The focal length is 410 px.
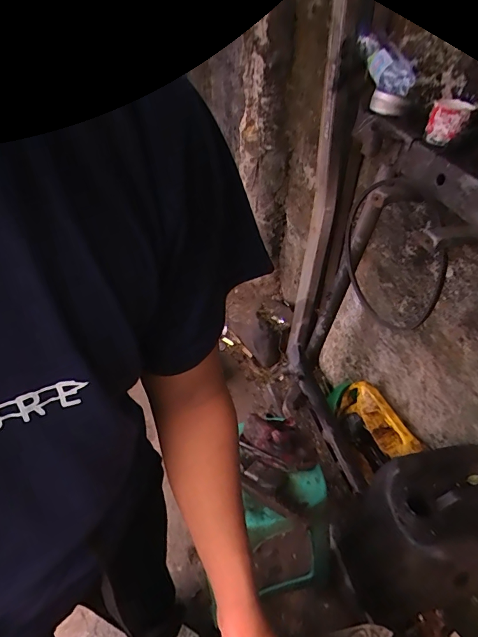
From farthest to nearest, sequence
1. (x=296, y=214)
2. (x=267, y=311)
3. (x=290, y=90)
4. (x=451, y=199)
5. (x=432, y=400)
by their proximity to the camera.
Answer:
(x=267, y=311), (x=296, y=214), (x=290, y=90), (x=432, y=400), (x=451, y=199)

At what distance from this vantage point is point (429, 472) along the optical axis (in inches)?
33.89

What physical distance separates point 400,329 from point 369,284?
15.6 cm

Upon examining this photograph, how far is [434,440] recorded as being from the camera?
101.4cm

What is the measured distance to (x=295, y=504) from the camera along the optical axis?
2.649 feet

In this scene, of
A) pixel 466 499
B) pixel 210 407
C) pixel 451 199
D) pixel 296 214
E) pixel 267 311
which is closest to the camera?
pixel 210 407

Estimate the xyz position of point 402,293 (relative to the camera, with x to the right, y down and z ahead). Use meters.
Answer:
(0.409, -0.061, 1.026)

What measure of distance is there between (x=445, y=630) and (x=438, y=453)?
1.708 ft

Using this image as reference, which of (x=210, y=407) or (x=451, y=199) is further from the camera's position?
(x=451, y=199)

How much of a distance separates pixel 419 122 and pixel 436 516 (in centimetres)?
76.9

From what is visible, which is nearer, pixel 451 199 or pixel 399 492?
pixel 451 199

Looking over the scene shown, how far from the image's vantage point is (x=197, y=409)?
0.403 meters

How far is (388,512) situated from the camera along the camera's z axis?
819 mm

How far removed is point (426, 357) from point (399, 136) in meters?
0.523

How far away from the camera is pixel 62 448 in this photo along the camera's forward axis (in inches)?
10.43

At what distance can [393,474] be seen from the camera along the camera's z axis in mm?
838

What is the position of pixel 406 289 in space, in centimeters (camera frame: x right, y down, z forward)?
(41.1, -7.1, 100.9)

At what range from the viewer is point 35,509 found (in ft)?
0.900

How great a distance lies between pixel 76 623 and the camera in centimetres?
105.2

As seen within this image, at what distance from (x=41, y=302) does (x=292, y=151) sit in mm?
1410

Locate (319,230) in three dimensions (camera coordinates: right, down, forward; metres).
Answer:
(0.240, -0.260, 1.220)

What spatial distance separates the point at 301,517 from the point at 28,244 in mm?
768
